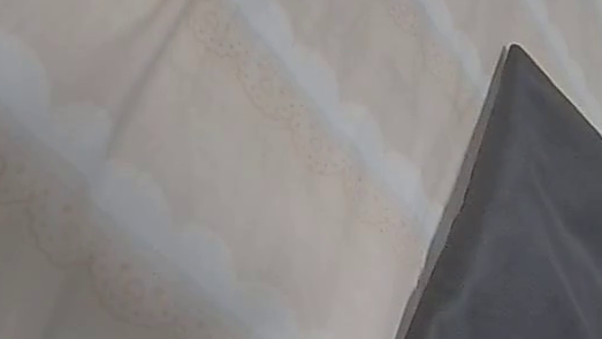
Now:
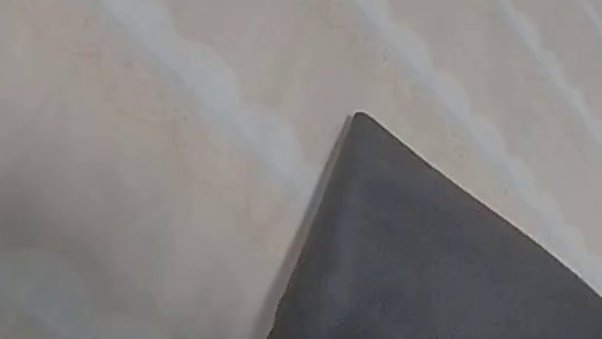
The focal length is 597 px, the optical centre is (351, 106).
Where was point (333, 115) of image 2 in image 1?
[498, 45]
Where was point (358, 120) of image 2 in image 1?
[514, 49]
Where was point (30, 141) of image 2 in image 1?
[354, 34]
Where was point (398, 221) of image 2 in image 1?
[540, 118]
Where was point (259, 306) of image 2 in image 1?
[462, 162]
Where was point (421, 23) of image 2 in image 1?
out of view
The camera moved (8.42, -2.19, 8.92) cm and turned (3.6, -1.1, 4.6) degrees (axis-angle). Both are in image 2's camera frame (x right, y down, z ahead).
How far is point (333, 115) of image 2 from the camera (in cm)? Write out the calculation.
Match in image 1: (498, 45)
Lens distortion: small
Without the rotation = (498, 45) rotated by (-3.6, 1.1, -4.6) degrees = (506, 70)
Shift in x = 506 - 333 = 173 px
Pixels from centre = 506 - 351 = 155 px
Depth = (focal length * move right - pixels from centre * move ahead) / shift = (597 * 8.42 - 155 * 8.92) / 173 = (5026.74 - 1382.6) / 173 = 3644.14 / 173 = 21.1 cm
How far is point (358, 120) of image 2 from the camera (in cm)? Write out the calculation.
Match in image 1: (514, 49)
Lens distortion: small
Without the rotation = (514, 49) rotated by (-3.6, 1.1, -4.6) degrees = (522, 73)
Shift in x = 522 - 358 = 164 px
Pixels from centre = 522 - 351 = 171 px
Depth = (focal length * move right - pixels from centre * move ahead) / shift = (597 * 8.42 - 171 * 8.92) / 164 = (5026.74 - 1525.32) / 164 = 3501.42 / 164 = 21.4 cm
